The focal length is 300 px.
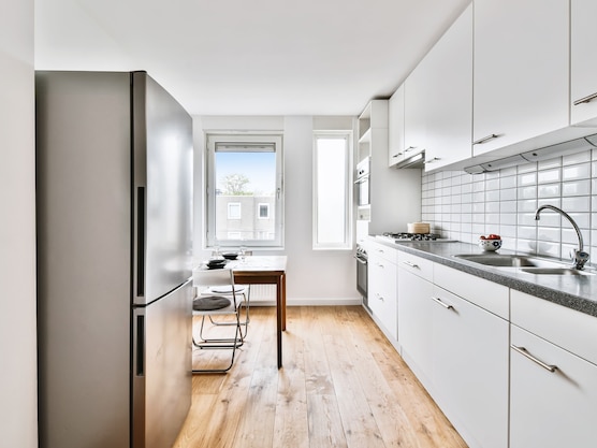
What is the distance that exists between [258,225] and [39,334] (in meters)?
3.10

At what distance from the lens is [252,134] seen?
423 centimetres

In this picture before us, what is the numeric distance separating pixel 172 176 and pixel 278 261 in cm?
166

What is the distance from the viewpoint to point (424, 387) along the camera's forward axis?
7.17ft

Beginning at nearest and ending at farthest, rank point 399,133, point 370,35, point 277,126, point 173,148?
point 173,148 < point 370,35 < point 399,133 < point 277,126

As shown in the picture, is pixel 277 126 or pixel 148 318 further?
pixel 277 126

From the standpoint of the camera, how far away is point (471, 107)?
188 cm

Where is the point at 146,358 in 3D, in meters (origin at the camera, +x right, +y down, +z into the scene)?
(-0.65, 0.57, 1.28)

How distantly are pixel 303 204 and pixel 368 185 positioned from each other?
3.25 feet

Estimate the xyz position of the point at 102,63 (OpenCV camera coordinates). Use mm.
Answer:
(-1500, -1222, 2270)

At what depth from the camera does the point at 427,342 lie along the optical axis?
6.52ft

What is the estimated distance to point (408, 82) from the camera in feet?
9.47

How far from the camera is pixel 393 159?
3311 mm

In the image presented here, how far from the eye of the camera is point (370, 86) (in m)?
3.21

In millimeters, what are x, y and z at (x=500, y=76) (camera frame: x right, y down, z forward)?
(1040, -759, 1609)

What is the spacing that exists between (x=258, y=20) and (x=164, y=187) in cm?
145

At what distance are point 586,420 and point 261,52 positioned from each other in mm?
2798

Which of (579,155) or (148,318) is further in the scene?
(579,155)

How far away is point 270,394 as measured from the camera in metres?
2.11

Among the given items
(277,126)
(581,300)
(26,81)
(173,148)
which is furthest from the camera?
(277,126)

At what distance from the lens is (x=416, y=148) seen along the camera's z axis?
273cm

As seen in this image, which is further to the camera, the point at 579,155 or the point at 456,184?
the point at 456,184

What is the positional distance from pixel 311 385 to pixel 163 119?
6.56 ft
